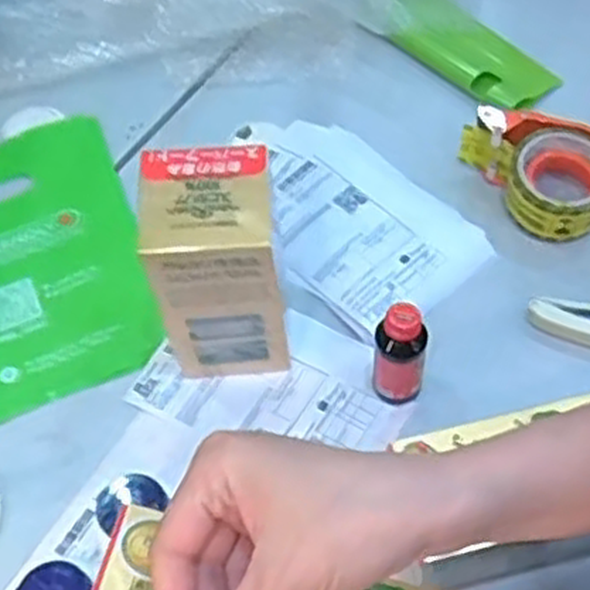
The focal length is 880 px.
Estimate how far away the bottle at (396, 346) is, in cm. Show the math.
Edge pixels: (406, 301), (392, 404)
True size ≈ 8.3 cm
Apparent size = √((406 - 392)² + (404 - 301)²) = 104 px
Depth = focal length × true size / apparent size = 880 × 8.3 / 104 = 70.2 cm
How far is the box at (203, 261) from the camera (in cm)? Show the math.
Edge pixels: (196, 147), (222, 376)
True size ≈ 18.2 cm
Apparent size = √((222 - 196)² + (376 - 147)²) = 230 px
Depth = focal length × true size / apparent size = 880 × 18.2 / 230 = 69.6 cm
